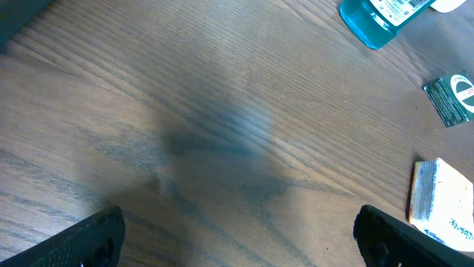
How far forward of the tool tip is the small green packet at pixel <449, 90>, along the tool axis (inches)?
9 inches
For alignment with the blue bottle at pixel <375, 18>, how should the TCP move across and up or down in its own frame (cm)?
Right by 16 centimetres; up by 7 centimetres
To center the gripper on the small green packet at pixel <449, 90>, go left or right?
Right
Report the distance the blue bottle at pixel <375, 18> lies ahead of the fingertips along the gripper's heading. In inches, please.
10 inches
